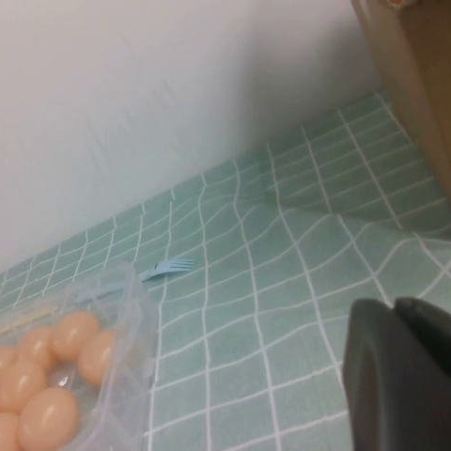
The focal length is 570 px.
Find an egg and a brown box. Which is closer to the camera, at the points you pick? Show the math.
Egg: pixel (48, 425), depth: about 43.2 cm
Brown box: pixel (424, 41), depth: about 32.2 cm
Compare the depths: 32.2 < 43.2
Closer: brown box
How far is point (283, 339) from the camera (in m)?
0.420
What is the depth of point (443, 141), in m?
0.354
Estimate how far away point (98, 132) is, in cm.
74.8
